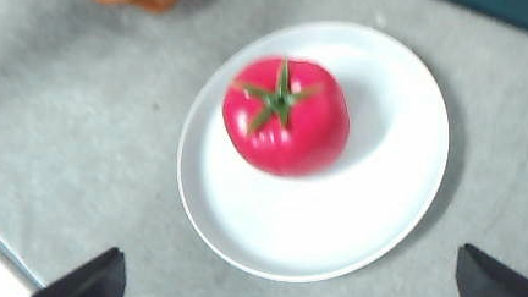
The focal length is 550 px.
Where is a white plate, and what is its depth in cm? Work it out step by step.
Position in the image: (320, 225)
Edge pixels: (188, 214), (438, 89)
Span in the image = √((438 − 188)² + (214 − 89)²) = 280 px
Physical span ≈ 18.3 cm
Depth = focal length × physical span / span in the image = 550 × 18.3 / 280 = 35.9 cm
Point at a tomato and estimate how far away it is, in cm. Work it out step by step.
Position in the image: (285, 114)
Edge pixels: (224, 116), (347, 116)
Span in the image = 347 − 224 = 123 px
Physical span ≈ 7.7 cm
Depth = focal length × physical span / span in the image = 550 × 7.7 / 123 = 34.4 cm
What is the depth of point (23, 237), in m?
0.422
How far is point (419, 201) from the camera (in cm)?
33.2
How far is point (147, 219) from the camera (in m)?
0.396
